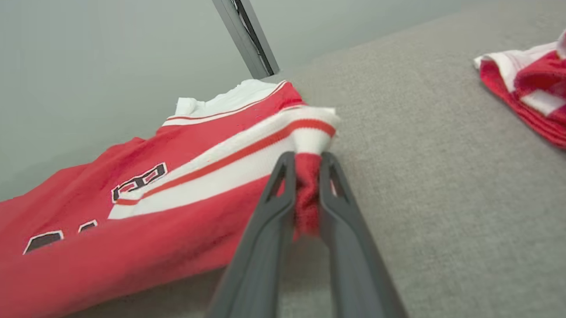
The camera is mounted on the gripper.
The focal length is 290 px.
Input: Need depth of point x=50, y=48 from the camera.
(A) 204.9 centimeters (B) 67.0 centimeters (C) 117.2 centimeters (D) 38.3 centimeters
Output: (B) 67.0 centimeters
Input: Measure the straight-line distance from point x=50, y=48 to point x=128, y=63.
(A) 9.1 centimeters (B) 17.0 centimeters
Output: (B) 17.0 centimeters
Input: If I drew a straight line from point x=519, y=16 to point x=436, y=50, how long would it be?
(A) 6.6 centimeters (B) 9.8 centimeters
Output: (B) 9.8 centimeters
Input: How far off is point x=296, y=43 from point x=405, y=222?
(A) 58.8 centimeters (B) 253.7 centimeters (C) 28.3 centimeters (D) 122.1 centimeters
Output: (A) 58.8 centimeters
